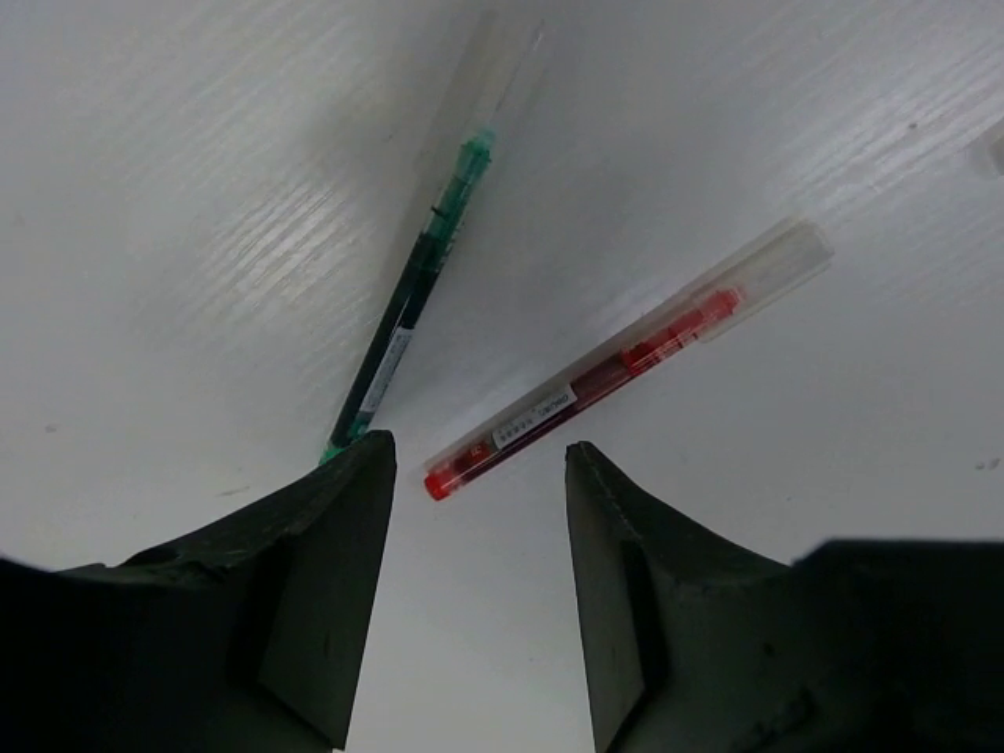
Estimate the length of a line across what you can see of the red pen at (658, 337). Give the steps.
True size ≈ 14.3 cm
Endpoints: (425, 484), (821, 235)
Apparent size = sqrt((821 - 425)^2 + (484 - 235)^2) = 468 px
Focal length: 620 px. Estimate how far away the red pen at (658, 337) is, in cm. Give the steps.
Depth = focal length * true size / apparent size = 620 * 14.3 / 468 = 18.9 cm
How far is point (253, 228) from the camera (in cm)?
16.7
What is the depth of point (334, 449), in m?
0.194
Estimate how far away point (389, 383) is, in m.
0.191
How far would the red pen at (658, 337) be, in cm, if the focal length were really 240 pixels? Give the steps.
Depth = focal length * true size / apparent size = 240 * 14.3 / 468 = 7.3 cm
